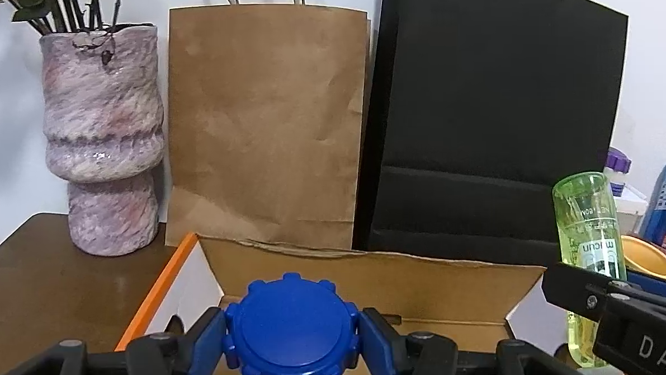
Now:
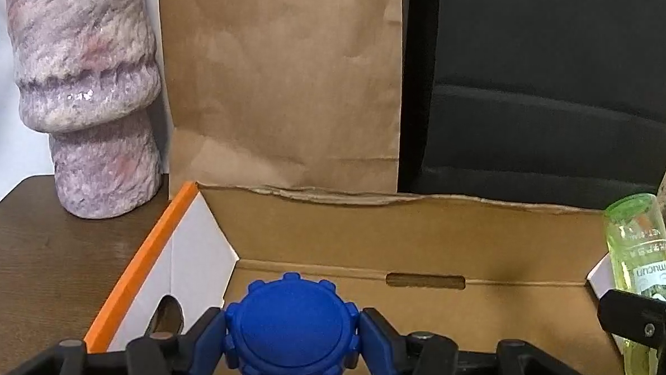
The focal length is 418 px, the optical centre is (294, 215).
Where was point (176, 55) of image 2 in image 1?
[180, 125]
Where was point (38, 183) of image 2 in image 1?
[49, 220]
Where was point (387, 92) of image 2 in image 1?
[346, 167]
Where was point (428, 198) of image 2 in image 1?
[371, 254]
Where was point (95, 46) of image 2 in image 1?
[119, 116]
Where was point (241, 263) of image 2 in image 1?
[225, 298]
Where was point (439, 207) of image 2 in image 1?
[379, 261]
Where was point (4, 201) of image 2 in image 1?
[17, 232]
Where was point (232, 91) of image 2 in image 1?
[224, 160]
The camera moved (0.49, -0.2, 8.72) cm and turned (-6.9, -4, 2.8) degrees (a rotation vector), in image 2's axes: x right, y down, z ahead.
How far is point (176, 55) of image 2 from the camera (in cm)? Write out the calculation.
Same point in image 1: (180, 125)
Lens distortion: too large to triangulate
Estimated depth ≈ 33.5 cm
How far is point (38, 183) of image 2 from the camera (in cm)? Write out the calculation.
Same point in image 1: (49, 220)
Lens distortion: too large to triangulate
Estimated depth ≈ 42.1 cm
